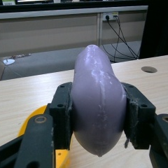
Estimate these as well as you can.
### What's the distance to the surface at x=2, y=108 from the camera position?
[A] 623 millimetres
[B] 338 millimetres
B

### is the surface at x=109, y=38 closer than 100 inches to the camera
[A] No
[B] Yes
B

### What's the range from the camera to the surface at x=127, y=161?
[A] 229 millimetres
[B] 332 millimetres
A

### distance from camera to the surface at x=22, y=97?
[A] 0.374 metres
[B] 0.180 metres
A

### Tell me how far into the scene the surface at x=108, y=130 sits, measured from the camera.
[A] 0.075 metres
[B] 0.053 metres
A

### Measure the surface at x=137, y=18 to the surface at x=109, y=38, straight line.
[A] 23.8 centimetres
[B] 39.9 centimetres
B

